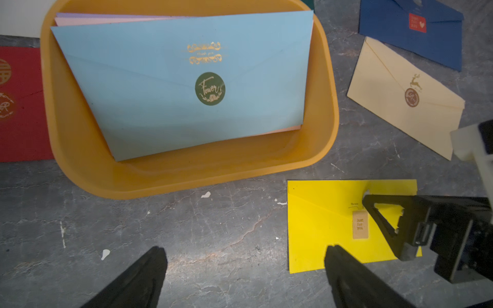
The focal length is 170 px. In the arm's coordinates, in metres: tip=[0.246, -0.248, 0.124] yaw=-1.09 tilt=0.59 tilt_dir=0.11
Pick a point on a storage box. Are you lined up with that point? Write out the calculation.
Storage box: at (209, 164)
Where the gripper would land: (221, 207)
Gap right in the picture ≈ -0.016 m
Gap up in the picture ≈ 0.050 m
Picture right, in the arm's axes = (cos(yaw), sin(yaw)) = (cos(-1.09), sin(-1.09)) = (0.462, -0.887)
Picture up, in the arm's axes = (-sin(yaw), cos(yaw)) = (0.887, 0.462)
Move = gap right · picture right + gap up · picture up = -0.016 · (0.462, -0.887) + 0.050 · (0.887, 0.462) = (0.037, 0.037) m
Goal = tip + move = (0.246, -0.248) + (0.037, 0.037) = (0.283, -0.211) m
Length of the move = √(0.037² + 0.037²) = 0.052 m
Lined up (within 0.02 m)? 0.052 ≥ 0.02, so no
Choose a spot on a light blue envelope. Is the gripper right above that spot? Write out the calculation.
Light blue envelope: at (139, 64)
Where the gripper would land: (221, 207)
Gap right in the picture ≈ -0.077 m
Gap up in the picture ≈ 0.128 m
Picture right, in the arm's axes = (cos(yaw), sin(yaw)) = (cos(-1.09), sin(-1.09)) = (0.462, -0.887)
Picture up, in the arm's axes = (-sin(yaw), cos(yaw)) = (0.887, 0.462)
Move = gap right · picture right + gap up · picture up = -0.077 · (0.462, -0.887) + 0.128 · (0.887, 0.462) = (0.078, 0.127) m
Goal = tip + move = (0.246, -0.248) + (0.078, 0.127) = (0.324, -0.121) m
Length of the move = √(0.078² + 0.127²) = 0.149 m
Lined up (within 0.02 m)? 0.149 ≥ 0.02, so no
